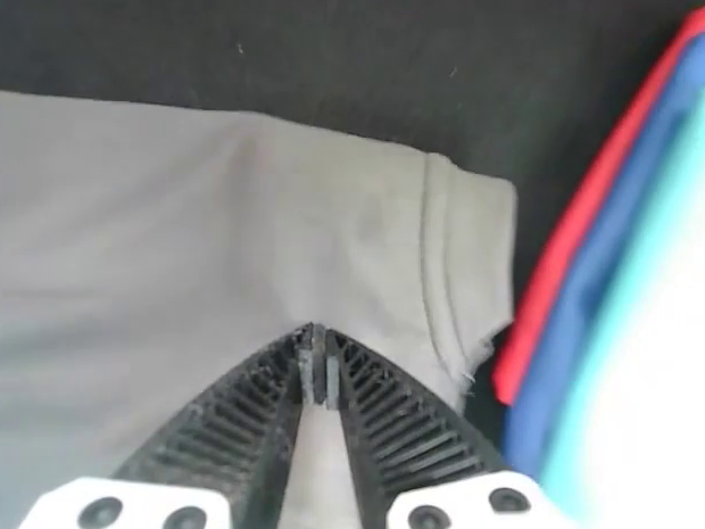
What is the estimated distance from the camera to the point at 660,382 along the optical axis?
135 mm

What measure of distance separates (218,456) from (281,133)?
107mm

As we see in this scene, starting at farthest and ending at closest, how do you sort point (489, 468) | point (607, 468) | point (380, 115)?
point (380, 115) > point (607, 468) > point (489, 468)

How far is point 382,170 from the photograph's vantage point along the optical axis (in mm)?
160

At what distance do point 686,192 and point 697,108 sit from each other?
0.084 ft

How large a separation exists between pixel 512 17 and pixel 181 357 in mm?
149

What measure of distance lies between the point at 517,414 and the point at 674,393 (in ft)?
0.135

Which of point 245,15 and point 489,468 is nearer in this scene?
point 489,468

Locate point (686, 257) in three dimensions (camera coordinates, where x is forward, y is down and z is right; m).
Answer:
(0.136, -0.002, 0.086)

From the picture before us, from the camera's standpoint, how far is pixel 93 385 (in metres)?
0.144

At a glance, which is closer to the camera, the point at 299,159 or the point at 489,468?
the point at 489,468

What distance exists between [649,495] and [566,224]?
7.8 centimetres

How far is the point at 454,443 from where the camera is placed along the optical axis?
89 mm

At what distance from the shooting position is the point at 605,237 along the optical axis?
149 millimetres

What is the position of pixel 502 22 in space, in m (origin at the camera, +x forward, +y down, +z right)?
(0.169, -0.079, 0.049)

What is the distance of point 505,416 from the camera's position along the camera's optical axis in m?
0.162

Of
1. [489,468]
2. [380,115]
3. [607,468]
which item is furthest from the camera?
[380,115]

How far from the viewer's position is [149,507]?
0.234 feet

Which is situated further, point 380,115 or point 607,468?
point 380,115

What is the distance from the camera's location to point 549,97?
6.81 inches

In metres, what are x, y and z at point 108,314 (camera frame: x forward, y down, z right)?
(0.145, 0.014, -0.069)

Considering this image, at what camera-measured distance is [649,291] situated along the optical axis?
0.136m

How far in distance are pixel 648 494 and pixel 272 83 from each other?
6.30 inches
